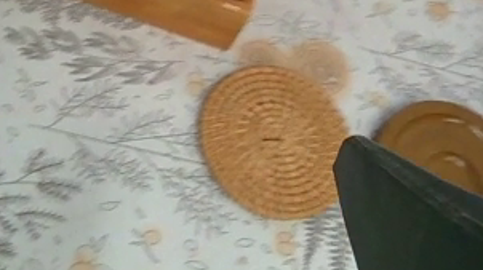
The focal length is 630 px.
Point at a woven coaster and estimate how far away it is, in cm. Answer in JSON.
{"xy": [272, 128], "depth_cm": 38.2}
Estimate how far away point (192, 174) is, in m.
0.36
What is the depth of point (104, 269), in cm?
33.0
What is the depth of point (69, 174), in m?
0.35
